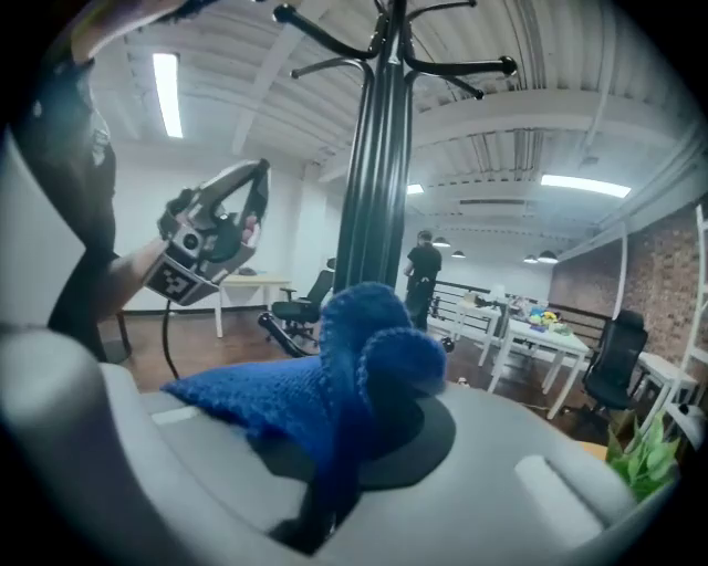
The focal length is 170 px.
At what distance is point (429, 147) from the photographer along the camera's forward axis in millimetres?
2014

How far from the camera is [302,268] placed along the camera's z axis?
3.317 m

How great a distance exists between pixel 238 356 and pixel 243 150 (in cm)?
318.0

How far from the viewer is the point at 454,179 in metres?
2.737

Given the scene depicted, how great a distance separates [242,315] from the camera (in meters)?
2.646

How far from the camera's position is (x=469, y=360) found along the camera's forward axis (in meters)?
2.053

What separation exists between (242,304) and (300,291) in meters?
1.173

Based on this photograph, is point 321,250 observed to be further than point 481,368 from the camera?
Yes

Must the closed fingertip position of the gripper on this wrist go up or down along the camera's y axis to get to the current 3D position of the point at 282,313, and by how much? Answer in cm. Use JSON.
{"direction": "down", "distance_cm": 36.5}

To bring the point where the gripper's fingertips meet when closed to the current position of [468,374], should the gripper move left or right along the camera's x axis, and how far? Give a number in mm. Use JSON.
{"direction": "right", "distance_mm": 1421}

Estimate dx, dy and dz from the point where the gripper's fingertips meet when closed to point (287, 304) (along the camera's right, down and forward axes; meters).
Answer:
(-0.899, 0.282, 1.925)

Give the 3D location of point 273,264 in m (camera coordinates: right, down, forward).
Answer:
(-1.603, -0.261, 2.985)

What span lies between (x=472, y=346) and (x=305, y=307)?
286.1cm

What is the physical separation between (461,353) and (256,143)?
4.943m

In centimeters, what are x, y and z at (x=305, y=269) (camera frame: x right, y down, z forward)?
(-107.7, -19.2, 337.4)

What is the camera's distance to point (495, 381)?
4.286ft

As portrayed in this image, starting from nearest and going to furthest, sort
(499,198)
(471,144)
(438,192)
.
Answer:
(471,144), (499,198), (438,192)

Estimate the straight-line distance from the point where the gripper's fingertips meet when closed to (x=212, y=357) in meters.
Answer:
2.228

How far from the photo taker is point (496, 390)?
1.379 meters

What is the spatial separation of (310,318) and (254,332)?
3.265 ft

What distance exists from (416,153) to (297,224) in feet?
8.194

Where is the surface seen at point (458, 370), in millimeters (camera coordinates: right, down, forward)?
(1311, 1207, 1823)

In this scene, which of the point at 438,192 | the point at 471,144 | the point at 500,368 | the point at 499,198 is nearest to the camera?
the point at 500,368

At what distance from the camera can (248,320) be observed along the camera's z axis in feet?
8.249

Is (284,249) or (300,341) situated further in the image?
(284,249)

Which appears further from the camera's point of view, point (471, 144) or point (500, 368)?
point (471, 144)

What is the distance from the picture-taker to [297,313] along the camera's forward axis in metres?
1.918
